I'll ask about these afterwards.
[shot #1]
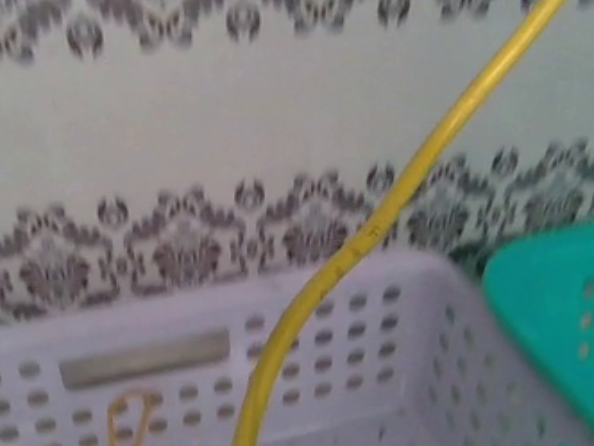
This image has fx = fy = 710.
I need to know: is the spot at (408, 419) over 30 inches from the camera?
no
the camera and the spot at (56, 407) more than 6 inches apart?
yes
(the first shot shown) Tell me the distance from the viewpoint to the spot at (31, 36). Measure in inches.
9.9 inches
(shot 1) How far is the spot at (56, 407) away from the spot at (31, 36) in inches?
5.6 inches
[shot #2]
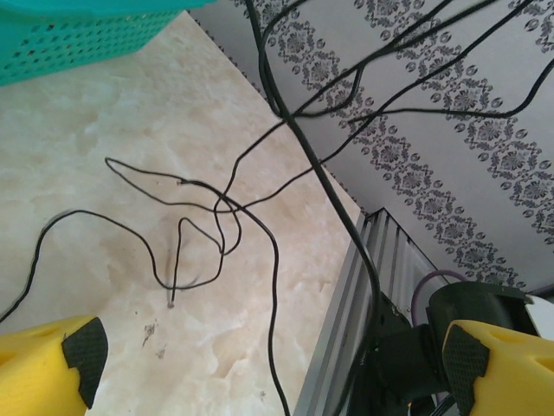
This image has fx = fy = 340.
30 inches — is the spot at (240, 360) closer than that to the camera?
yes
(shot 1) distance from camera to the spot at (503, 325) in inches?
9.2 inches
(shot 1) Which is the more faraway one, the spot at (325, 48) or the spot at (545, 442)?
the spot at (325, 48)
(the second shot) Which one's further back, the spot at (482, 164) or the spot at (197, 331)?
the spot at (482, 164)
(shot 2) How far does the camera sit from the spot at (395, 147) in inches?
22.1 inches
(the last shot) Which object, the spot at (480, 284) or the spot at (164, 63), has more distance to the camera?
the spot at (164, 63)
